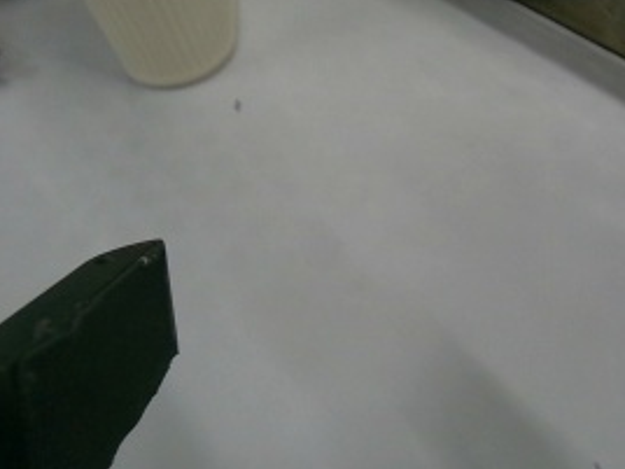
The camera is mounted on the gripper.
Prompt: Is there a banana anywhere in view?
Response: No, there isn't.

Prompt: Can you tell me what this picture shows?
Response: A dark gripper finger reaches in from the lower left over a pale surface, with the bottom of a ribbed cream object at the top left and a brownish edge in the top right corner.

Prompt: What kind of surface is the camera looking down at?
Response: It is a plain, smooth, whitish-grey surface with some soft shadows.

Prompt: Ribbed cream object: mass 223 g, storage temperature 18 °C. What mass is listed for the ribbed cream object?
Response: 223 g

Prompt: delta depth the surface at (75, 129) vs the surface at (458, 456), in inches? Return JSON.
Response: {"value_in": 4.2}

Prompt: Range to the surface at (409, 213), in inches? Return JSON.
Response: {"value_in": 7.2}

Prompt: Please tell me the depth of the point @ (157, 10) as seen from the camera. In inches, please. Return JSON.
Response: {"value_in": 8.5}

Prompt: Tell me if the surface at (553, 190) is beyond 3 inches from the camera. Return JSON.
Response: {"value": true}

